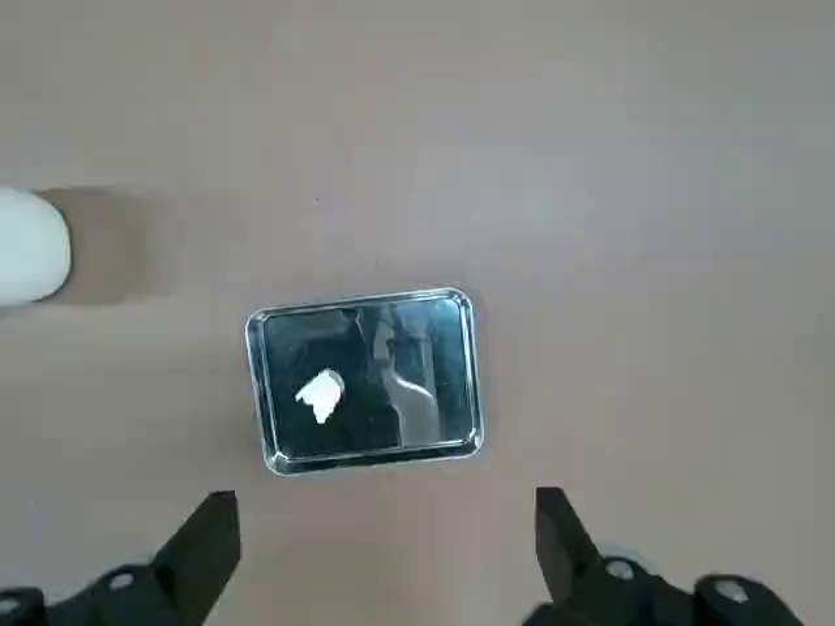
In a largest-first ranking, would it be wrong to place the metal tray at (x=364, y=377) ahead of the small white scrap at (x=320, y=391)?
No.

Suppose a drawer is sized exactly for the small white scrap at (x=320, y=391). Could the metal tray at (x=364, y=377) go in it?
No.

